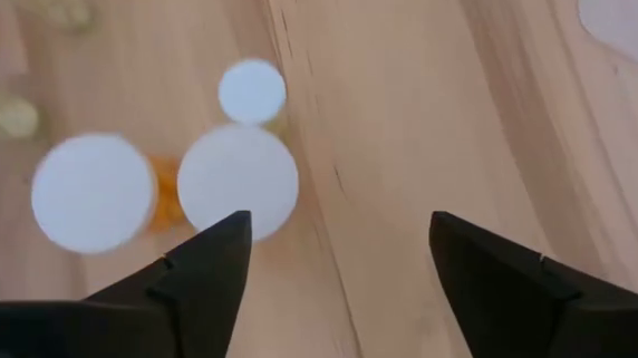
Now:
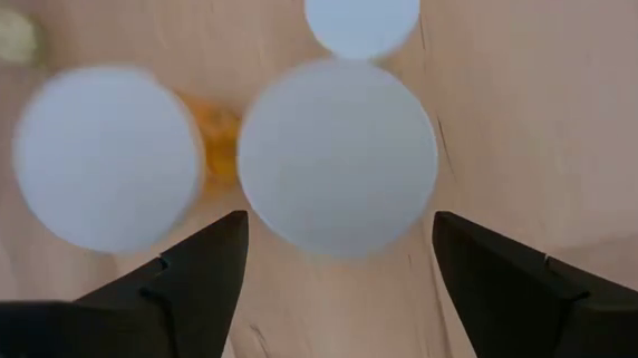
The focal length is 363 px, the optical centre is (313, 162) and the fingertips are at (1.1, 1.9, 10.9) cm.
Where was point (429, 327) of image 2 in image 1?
[339, 325]
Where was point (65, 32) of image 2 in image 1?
[61, 115]
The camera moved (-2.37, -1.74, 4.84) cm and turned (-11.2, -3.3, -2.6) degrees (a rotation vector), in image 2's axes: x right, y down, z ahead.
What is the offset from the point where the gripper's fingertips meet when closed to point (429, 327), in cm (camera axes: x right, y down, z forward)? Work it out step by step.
Match in image 1: (339, 325)
Lens distortion: small
Without the rotation = (339, 325) rotated by (11.2, 3.3, 2.6) degrees = (352, 248)
Parallax in y = 248 - 327 = -79 px
Pixels from centre = 248 - 162 = 86 px
Depth = (focal length · move down - pixels from centre · move ahead) / parallax = (363 · (-1.74) - 86 · 4.84) / (-79) = (-631.62 - 416.24) / (-79) = -1047.86 / (-79) = 13.3 cm
Right of the camera = (x - centre x) · depth / focal length = (429 - 313) · 13.3 / 363 = 4.3 cm
Down from the camera = (y - centre y) · depth / focal length = (327 - 162) · 13.3 / 363 = 6.0 cm
From the fingertips = (right, down, depth) - fingertips = (4.3, 6.0, 13.3) - (1.1, 1.9, 10.9) = (3.2, 4.1, 2.4) cm
If I closed now, would that point be between the fingertips? no
